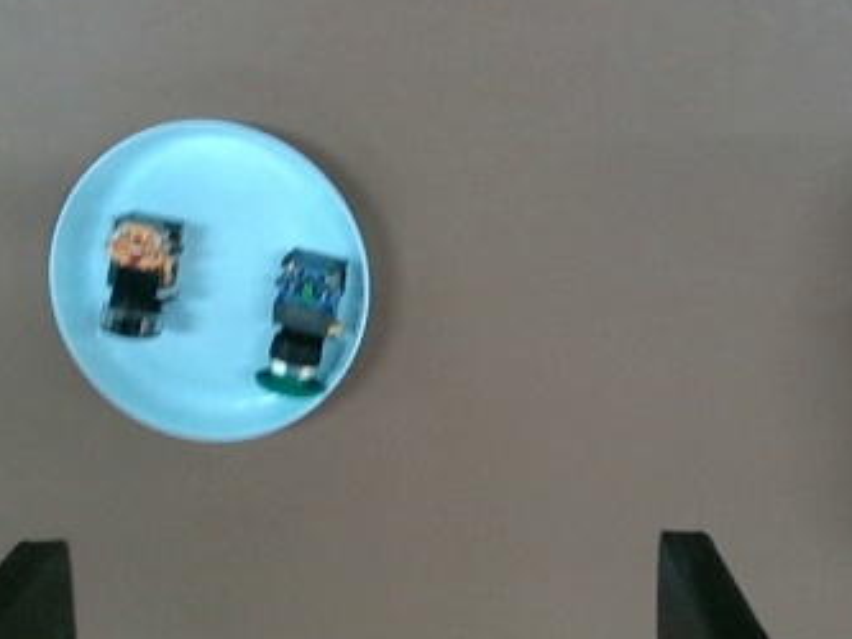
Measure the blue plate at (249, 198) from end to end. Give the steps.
Real size ≈ 18.4 cm
Edge pixels: (208, 121), (208, 440)
Size in the image = 440 − 121 = 319 px
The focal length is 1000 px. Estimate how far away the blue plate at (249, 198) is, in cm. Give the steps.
Distance from the camera = focal length × real size / size in the image = 1000 × 18.4 / 319 = 57.7 cm
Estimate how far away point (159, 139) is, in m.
0.556
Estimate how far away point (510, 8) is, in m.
0.540
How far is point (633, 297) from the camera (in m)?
0.557
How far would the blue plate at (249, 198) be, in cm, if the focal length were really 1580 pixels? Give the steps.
Distance from the camera = focal length × real size / size in the image = 1580 × 18.4 / 319 = 91.1 cm
